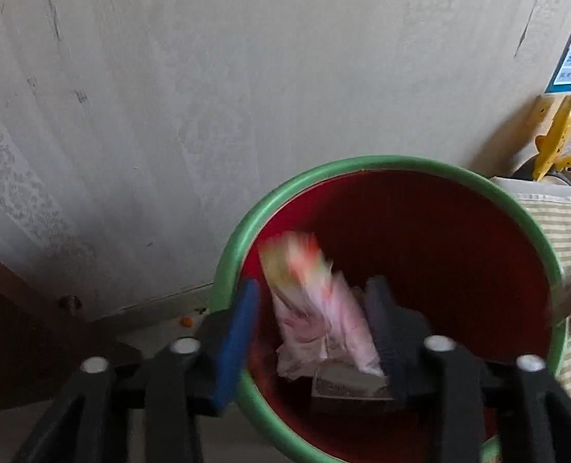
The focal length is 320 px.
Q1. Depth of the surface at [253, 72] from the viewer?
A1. about 28.1 cm

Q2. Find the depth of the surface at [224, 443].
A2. about 48.5 cm

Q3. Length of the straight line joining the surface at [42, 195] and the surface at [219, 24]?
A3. about 28.2 cm

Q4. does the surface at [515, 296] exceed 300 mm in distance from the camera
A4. no

